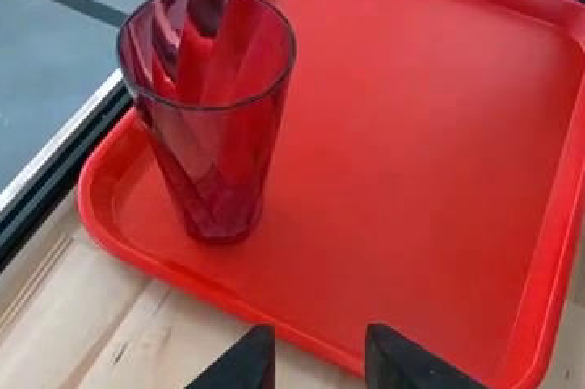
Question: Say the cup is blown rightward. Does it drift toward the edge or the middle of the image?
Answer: the middle

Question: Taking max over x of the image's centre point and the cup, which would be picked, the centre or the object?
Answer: the centre

